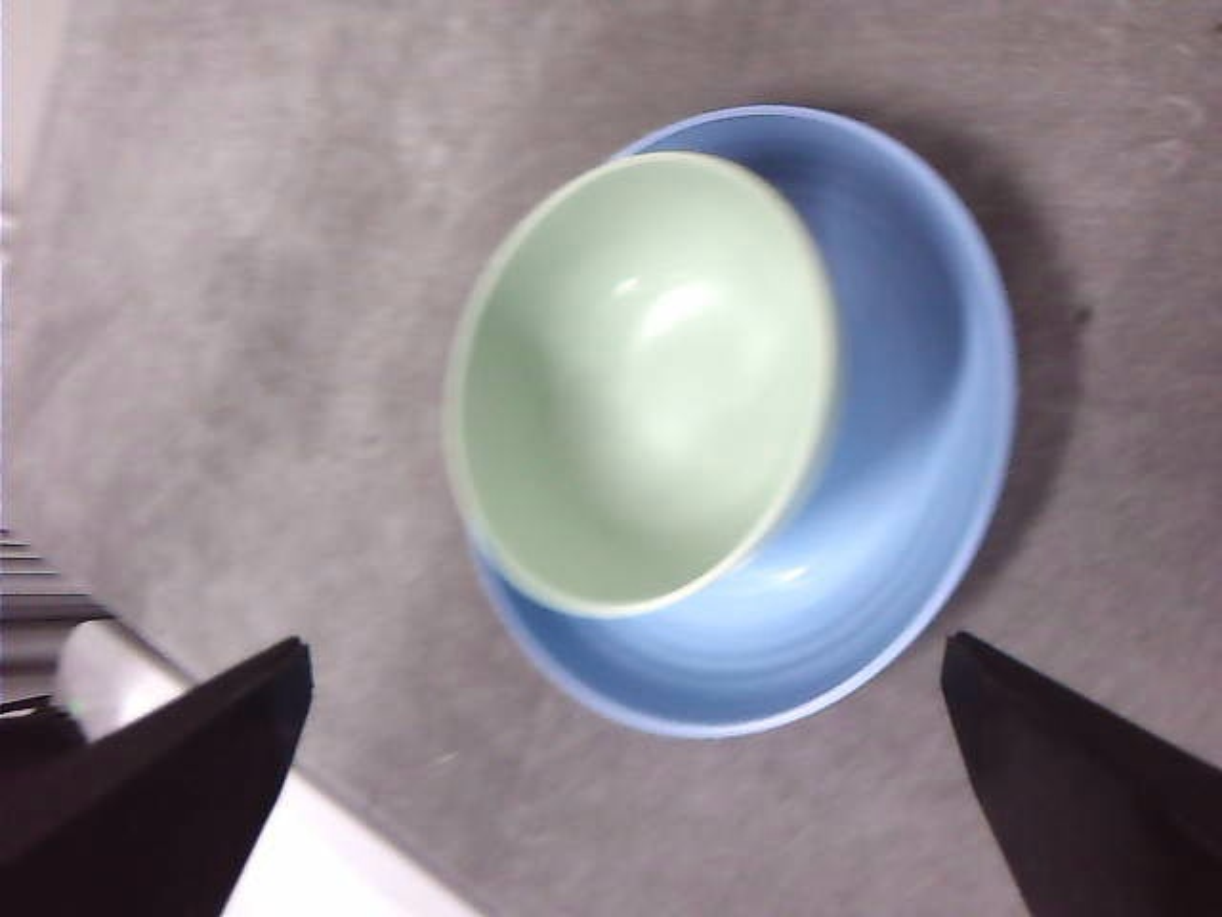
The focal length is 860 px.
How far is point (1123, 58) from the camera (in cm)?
24.2
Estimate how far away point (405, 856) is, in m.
0.36
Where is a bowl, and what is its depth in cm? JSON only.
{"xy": [640, 383], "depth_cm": 31.3}
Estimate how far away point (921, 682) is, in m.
0.25
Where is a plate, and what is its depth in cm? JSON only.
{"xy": [917, 480], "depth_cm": 25.9}
